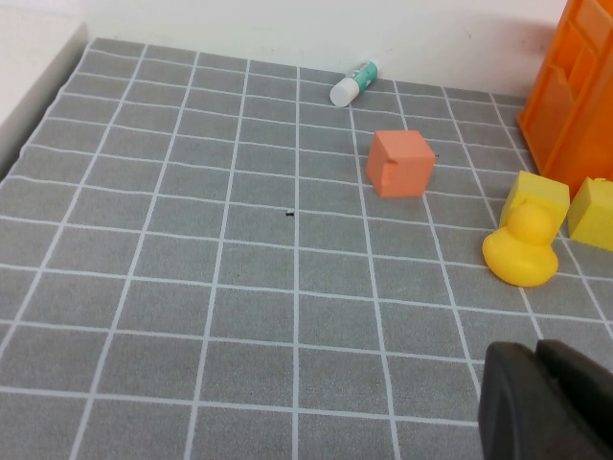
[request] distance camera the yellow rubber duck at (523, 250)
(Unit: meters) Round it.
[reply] 0.38 meters
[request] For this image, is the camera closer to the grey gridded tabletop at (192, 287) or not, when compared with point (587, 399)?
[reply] No
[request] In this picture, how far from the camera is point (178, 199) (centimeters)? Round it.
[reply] 41 centimeters
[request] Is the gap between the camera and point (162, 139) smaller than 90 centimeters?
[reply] Yes
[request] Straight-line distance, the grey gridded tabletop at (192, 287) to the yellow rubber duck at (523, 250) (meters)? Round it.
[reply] 0.21 meters
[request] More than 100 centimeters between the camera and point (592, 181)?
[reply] No
